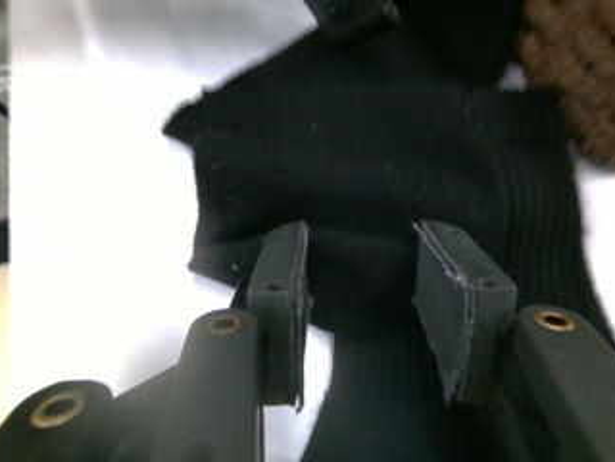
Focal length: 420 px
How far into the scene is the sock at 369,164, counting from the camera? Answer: It's 0.109 metres away.
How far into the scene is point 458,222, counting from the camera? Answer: It's 0.098 metres away.
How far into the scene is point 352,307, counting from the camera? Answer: It's 0.097 metres away.
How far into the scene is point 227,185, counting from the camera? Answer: It's 0.112 metres away.
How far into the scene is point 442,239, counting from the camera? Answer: It's 0.088 metres away.
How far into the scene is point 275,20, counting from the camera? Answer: It's 0.175 metres away.
